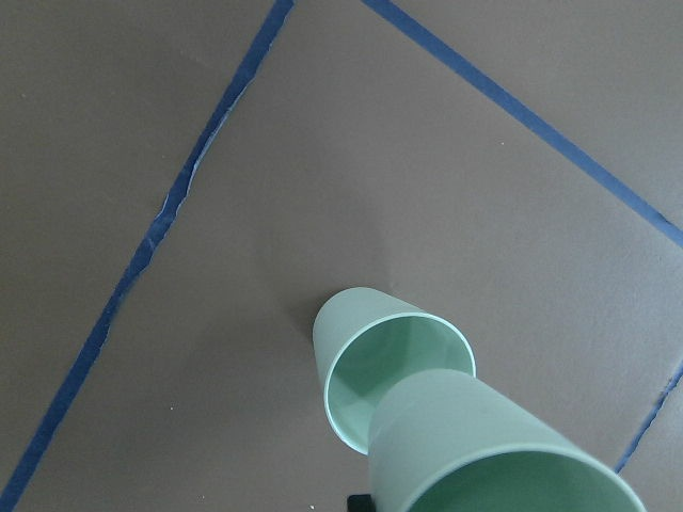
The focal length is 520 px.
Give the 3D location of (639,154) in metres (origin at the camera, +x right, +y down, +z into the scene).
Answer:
(0.177, -0.072, 0.366)

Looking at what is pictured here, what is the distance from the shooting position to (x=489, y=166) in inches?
13.23

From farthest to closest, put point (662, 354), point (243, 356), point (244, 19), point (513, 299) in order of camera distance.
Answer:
point (662, 354) → point (513, 299) → point (243, 356) → point (244, 19)

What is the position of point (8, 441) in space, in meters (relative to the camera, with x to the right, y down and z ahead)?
(-0.211, 0.103, 0.287)

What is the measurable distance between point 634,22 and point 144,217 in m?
0.334

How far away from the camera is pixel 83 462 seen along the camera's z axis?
300 mm

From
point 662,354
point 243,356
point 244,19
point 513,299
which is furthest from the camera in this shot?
point 662,354

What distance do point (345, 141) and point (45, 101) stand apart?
15.7 cm

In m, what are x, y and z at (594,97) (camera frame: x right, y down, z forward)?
(0.139, -0.106, 0.349)

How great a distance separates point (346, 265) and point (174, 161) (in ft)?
0.374

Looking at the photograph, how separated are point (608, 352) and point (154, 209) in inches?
12.93

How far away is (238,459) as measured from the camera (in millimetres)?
326

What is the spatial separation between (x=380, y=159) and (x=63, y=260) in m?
0.184

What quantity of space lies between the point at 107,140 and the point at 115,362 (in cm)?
12.4

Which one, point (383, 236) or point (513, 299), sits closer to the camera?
point (383, 236)

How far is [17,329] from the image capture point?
27.9 cm

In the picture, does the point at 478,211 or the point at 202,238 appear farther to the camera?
the point at 478,211

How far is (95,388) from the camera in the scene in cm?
29.5

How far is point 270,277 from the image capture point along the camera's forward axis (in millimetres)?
311

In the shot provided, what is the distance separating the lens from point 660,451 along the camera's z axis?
1.406ft

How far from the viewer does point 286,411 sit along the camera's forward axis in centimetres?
32.9

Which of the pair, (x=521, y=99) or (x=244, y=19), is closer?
(x=244, y=19)

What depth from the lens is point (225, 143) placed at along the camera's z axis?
0.291 metres
